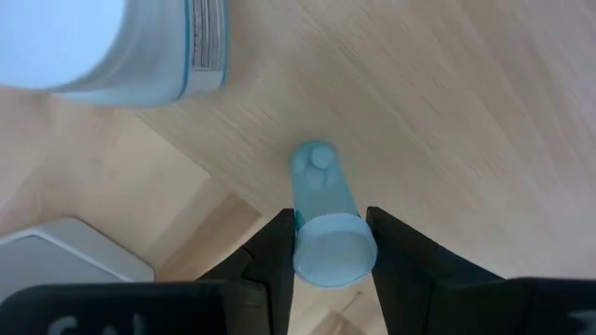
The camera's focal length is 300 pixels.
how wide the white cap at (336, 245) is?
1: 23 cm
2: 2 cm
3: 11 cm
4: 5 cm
2
